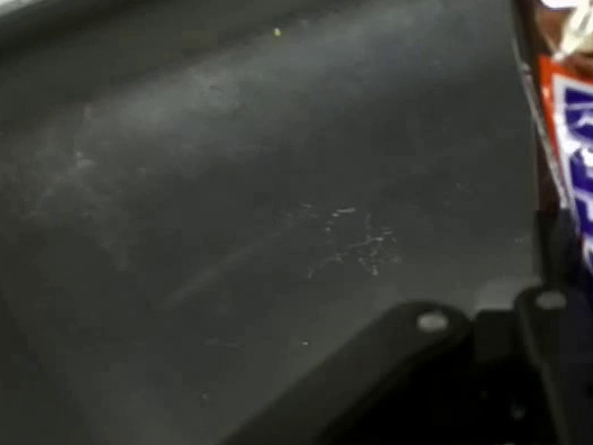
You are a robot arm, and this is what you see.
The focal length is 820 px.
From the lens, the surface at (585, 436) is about 9 centimetres away.
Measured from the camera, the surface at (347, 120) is 40 centimetres away.
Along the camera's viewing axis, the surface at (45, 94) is 43 centimetres out.
